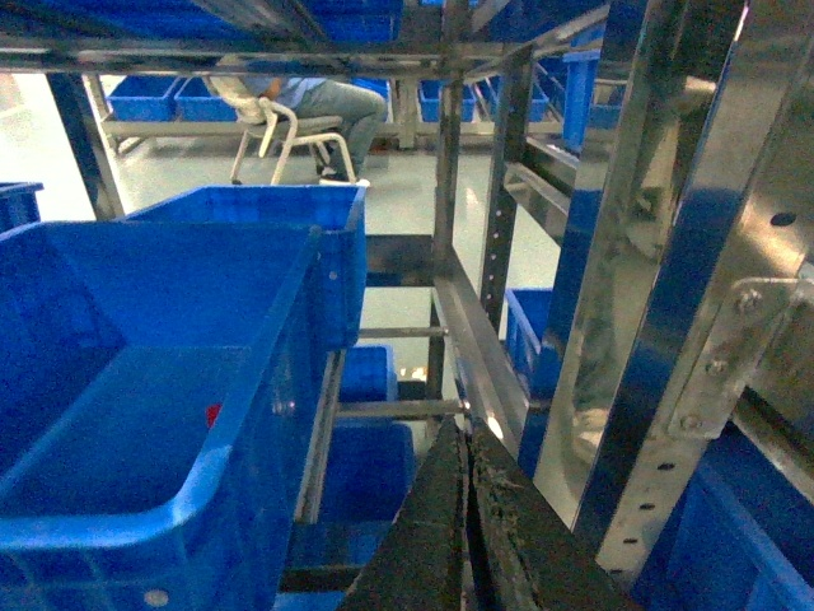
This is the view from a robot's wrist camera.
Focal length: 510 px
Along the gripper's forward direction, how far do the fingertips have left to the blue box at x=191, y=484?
about 3.1 in
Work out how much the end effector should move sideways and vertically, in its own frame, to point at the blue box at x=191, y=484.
left: 4.2 in, down: 4.1 in
